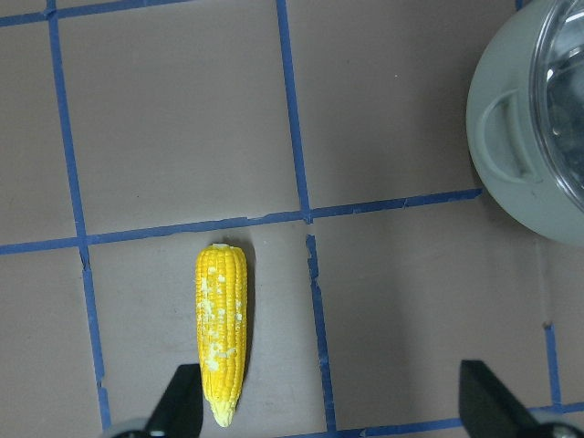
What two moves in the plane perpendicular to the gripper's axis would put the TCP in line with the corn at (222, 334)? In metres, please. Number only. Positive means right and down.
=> [-0.08, 0.08]
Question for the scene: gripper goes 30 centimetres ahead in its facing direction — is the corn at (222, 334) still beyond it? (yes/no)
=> No
